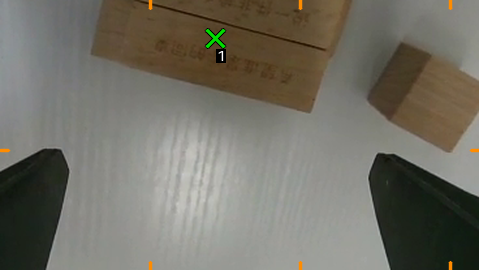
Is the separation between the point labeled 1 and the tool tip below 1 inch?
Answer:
No
